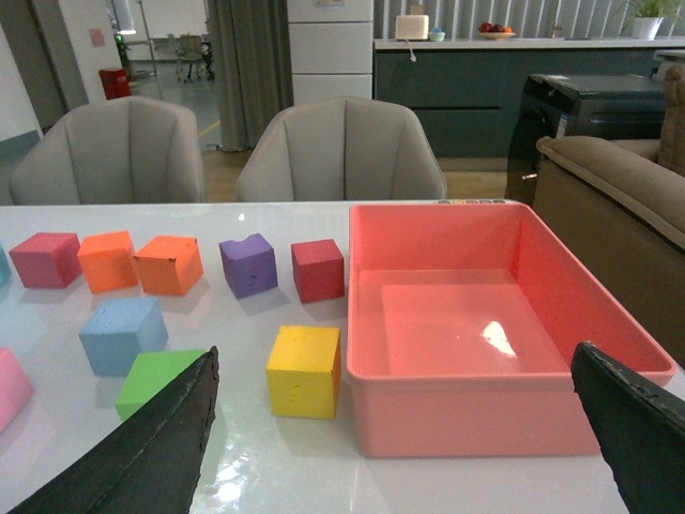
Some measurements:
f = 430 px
Give me the range from the camera to the spot at <278, 172>. Measure in cm. Format: JSON

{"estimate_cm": 101.5}

For this image, determine the depth of the spot at <179, 218>. Measure in cm. Format: JSON

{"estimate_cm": 82.3}

Let me know the depth of the spot at <154, 147>. Measure in cm. Format: JSON

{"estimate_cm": 102.8}

